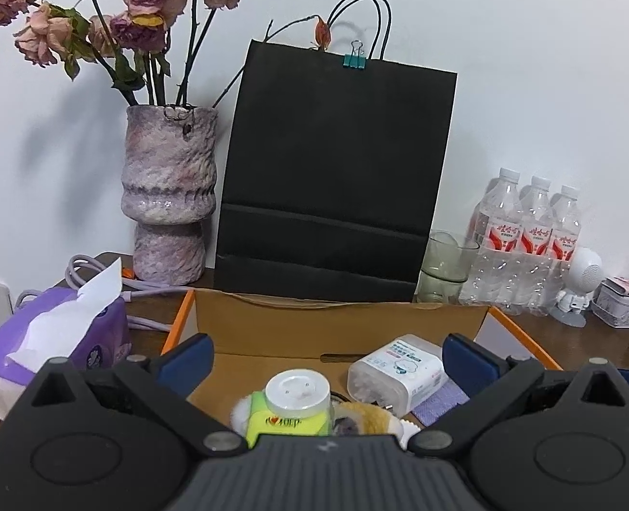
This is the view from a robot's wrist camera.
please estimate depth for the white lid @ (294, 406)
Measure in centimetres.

Approx. 19.7 centimetres.

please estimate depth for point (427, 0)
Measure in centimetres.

Approx. 41.6 centimetres.

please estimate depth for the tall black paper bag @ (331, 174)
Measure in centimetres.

Approx. 40.8 centimetres.

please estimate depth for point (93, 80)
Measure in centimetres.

Approx. 47.2 centimetres.

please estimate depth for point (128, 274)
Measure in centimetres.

Approx. 46.0 centimetres.

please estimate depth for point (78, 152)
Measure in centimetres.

Approx. 51.2 centimetres.

